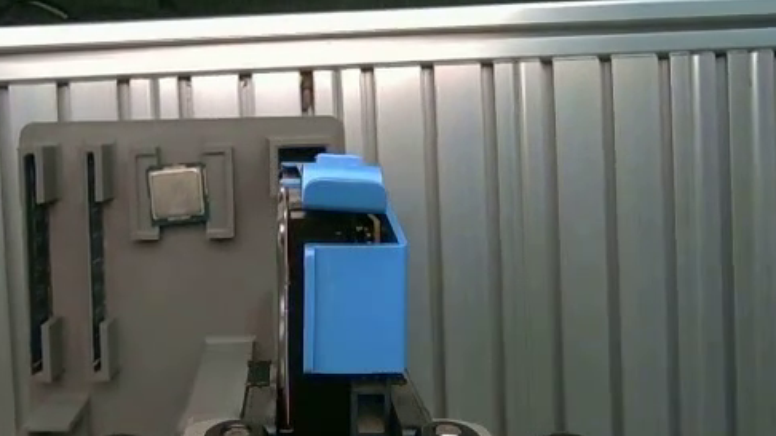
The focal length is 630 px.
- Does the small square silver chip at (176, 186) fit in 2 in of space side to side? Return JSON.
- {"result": true}
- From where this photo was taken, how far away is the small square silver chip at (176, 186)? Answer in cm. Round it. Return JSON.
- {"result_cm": 40}
